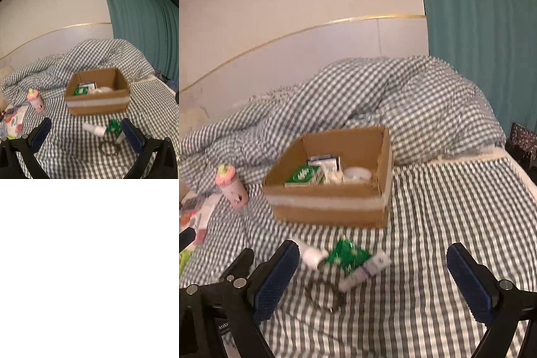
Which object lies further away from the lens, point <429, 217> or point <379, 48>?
When point <429, 217> and point <379, 48> are compared by camera distance, the farther is point <379, 48>.

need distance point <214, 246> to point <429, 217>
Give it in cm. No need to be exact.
The straight-line distance between point <214, 246> and point <429, 217> is 61 cm.

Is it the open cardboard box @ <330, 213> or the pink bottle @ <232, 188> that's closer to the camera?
Of the open cardboard box @ <330, 213> and the pink bottle @ <232, 188>, the camera is closer to the open cardboard box.

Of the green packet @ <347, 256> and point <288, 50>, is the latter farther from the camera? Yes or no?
yes

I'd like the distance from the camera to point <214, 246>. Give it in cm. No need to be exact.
Point <214, 246> appears at a camera distance of 44 cm.

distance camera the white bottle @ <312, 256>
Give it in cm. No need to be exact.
From where the picture was taken, the white bottle @ <312, 256> is about 35 cm away.

